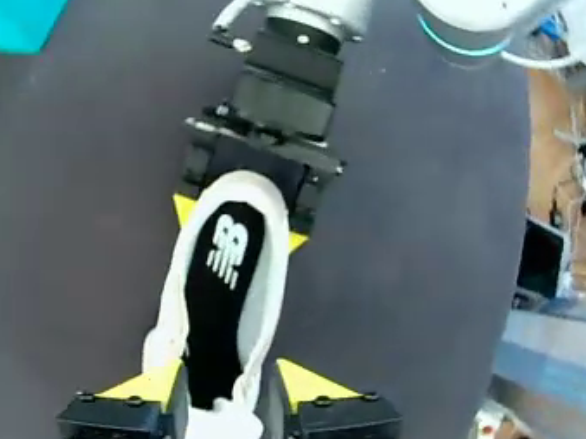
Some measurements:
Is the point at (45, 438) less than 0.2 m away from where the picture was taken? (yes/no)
No.

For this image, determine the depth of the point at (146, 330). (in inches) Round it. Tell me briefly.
The point at (146, 330) appears at a camera distance of 13 in.

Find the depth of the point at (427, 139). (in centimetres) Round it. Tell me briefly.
From the viewpoint of this photo, the point at (427, 139) is 40 cm away.

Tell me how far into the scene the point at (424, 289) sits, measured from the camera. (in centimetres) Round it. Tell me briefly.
From the lens, the point at (424, 289) is about 38 cm away.

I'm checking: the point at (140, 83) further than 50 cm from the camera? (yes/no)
No.

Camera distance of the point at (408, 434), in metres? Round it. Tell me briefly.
Relative to the camera, the point at (408, 434) sits at a depth of 0.37 m.

